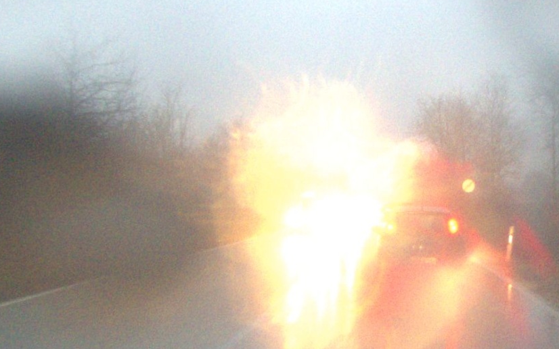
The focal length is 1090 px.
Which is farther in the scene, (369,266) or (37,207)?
(37,207)

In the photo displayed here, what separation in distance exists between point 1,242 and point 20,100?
590 cm

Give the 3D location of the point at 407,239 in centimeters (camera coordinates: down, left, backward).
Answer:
(109, -225, -1907)

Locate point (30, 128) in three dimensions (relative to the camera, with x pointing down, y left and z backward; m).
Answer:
(-1.26, 7.21, -33.23)

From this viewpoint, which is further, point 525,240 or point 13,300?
point 525,240

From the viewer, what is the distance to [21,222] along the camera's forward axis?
28968mm

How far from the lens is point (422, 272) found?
62.2 feet

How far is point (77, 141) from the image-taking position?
1459 inches

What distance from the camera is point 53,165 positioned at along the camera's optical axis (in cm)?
3481

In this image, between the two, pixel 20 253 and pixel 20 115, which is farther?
pixel 20 115

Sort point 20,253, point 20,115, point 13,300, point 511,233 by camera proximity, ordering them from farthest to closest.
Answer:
point 20,115
point 511,233
point 20,253
point 13,300

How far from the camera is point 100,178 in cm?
3885

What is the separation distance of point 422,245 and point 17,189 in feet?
50.4

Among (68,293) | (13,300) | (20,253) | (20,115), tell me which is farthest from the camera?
(20,115)

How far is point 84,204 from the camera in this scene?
36.3m

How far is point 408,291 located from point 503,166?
33550mm

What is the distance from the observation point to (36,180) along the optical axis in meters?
32.0

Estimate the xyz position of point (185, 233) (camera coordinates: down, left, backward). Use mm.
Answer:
(1501, 2457, -29486)

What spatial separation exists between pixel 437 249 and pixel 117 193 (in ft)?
79.2

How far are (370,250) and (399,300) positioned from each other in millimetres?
987

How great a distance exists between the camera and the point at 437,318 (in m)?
18.9

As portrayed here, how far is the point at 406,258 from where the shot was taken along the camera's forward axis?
62.4 ft

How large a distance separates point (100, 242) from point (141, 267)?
28.1 feet
